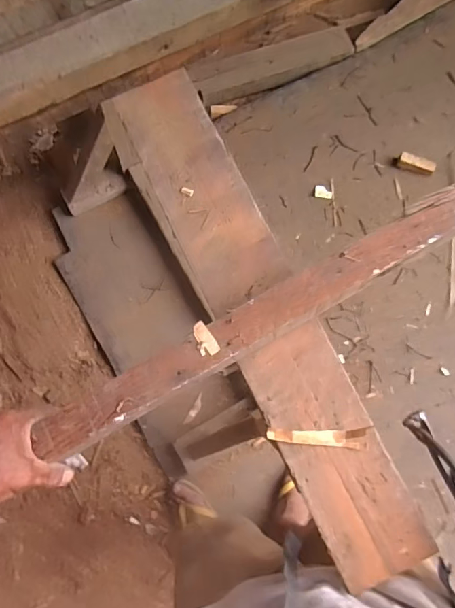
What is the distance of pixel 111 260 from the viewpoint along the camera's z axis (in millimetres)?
1272

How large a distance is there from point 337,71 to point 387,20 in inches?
8.71

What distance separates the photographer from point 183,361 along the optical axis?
459mm

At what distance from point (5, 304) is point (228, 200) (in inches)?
38.91

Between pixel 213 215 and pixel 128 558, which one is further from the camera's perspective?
pixel 128 558

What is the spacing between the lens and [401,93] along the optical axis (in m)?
1.371

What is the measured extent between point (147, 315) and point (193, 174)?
30.02 inches

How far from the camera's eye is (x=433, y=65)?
1.386 metres

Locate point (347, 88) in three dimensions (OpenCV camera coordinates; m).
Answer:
(0.375, -0.672, 1.354)

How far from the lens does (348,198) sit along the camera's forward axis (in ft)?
4.259

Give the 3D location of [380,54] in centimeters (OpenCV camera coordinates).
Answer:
(49.1, -79.8, 138.8)

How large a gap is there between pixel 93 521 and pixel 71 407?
35.98 inches

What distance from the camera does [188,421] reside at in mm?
1194

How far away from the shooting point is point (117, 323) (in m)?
1.261

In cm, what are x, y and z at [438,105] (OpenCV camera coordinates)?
(66.3, -62.5, 136.1)

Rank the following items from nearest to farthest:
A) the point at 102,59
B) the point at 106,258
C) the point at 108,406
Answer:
the point at 108,406
the point at 102,59
the point at 106,258

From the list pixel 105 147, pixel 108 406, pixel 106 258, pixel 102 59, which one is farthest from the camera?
pixel 106 258

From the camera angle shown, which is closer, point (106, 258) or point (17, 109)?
point (17, 109)

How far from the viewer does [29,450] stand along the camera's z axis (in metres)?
0.443

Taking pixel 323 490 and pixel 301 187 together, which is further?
pixel 301 187

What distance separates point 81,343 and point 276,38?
3.796 ft

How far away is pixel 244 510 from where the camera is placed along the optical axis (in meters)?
1.180

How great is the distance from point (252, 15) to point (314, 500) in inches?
22.89
